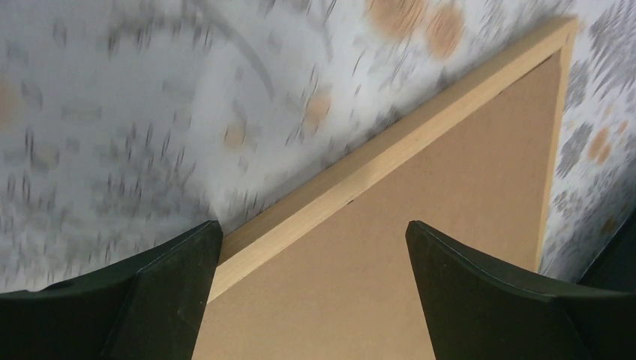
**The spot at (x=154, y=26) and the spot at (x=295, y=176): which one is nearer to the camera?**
the spot at (x=154, y=26)

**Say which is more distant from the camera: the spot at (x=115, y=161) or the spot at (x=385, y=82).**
the spot at (x=385, y=82)

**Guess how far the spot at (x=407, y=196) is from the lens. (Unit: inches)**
8.1 inches

